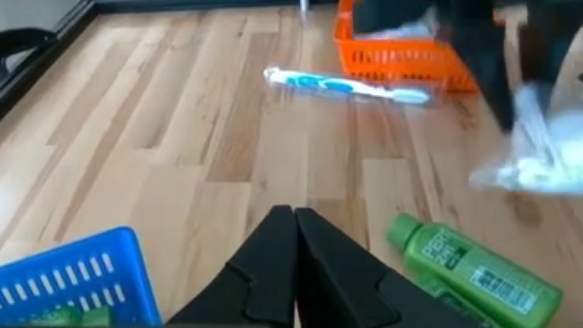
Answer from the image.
Depth comparison of the toothbrush at <347, 85> and point <513, 287>: the farther is the toothbrush at <347, 85>.
Taking point <139, 324> as the reference, the orange basket at <400, 54> is farther away by 187 mm.
The image puts point <226, 236> at a depth of 344 mm.
Going straight from the orange basket at <400, 54> to the toothbrush at <347, 85> covers 57 mm.
